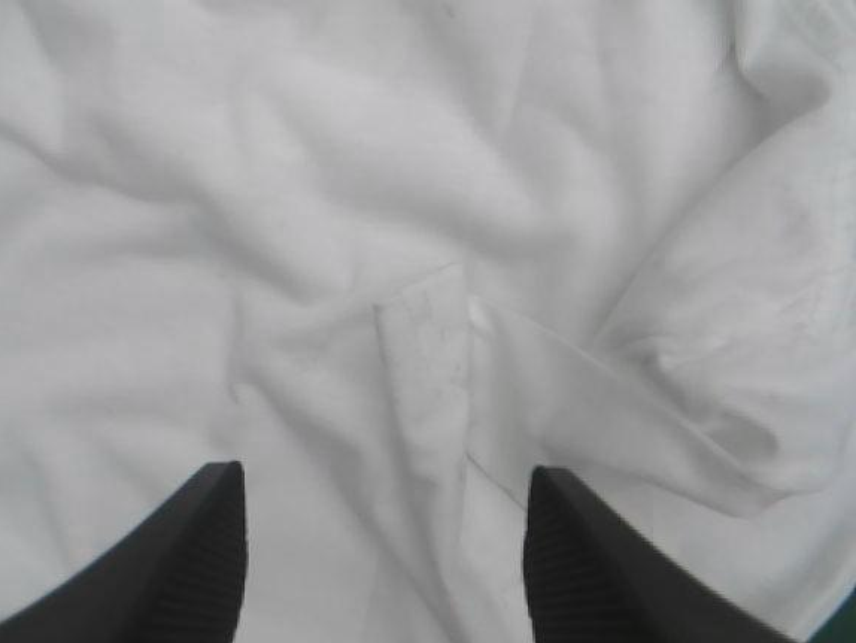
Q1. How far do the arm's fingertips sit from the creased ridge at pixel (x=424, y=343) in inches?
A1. 3.8 in

